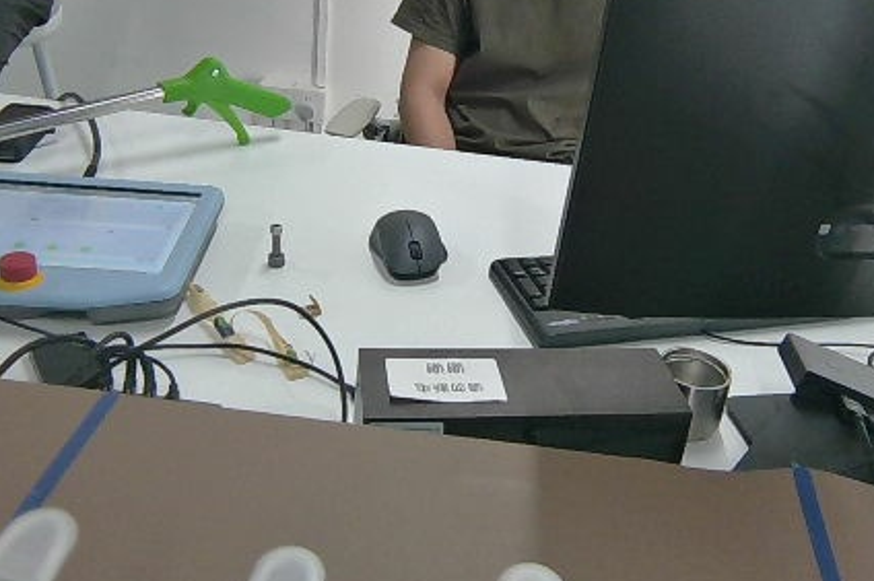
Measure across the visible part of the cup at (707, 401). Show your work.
Physical size ≈ 6.4 cm
Edge pixels: (692, 349), (716, 430)
Size in the image = sqrt((716 - 692)^2 + (430 - 349)^2) = 84 px
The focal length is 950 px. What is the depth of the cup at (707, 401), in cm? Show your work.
Depth = focal length * physical size / size in the image = 950 * 6.4 / 84 = 72.4 cm
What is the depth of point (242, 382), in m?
0.74
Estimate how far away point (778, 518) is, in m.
0.52
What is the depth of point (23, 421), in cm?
51.8
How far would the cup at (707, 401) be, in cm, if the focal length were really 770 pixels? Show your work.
Depth = focal length * physical size / size in the image = 770 * 6.4 / 84 = 58.7 cm
